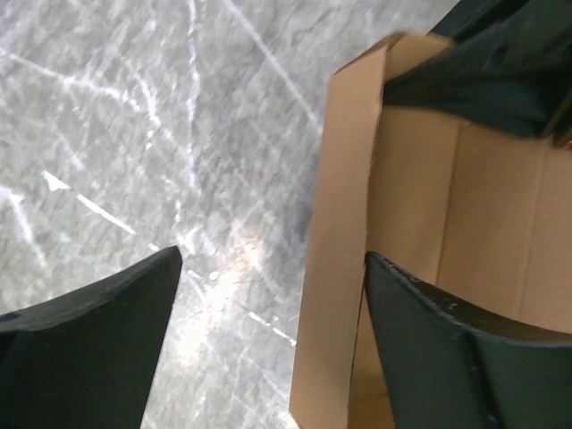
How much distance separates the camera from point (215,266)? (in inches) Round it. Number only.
11
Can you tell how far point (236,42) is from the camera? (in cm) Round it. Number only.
29
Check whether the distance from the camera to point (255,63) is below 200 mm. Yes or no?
no
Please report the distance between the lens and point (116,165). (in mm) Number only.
295
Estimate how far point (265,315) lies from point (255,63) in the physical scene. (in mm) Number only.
206
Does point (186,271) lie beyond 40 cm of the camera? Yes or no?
no
